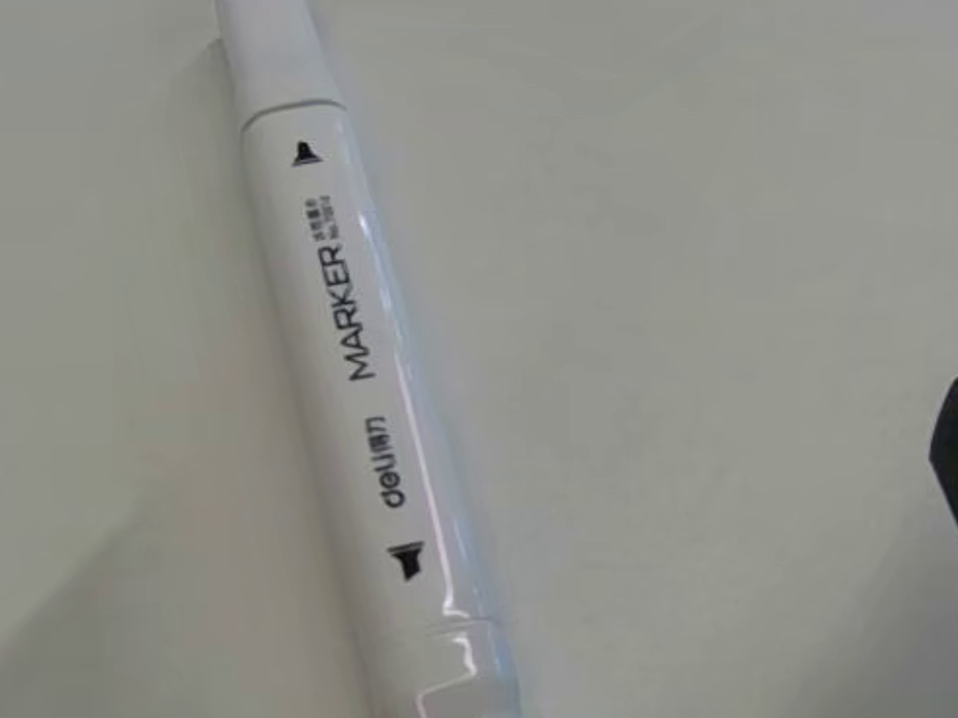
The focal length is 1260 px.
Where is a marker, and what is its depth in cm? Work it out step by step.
Position in the image: (418, 599)
Endpoints: (320, 494), (449, 457)
Apparent span = √((449 − 320)² + (494 − 457)²) = 134 px
Real span ≈ 1.6 cm
Distance = focal length × real span ÷ apparent span = 1260 × 1.6 ÷ 134 = 15.0 cm
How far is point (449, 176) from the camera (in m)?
0.187
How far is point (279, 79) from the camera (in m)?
0.178
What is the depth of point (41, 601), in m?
0.156
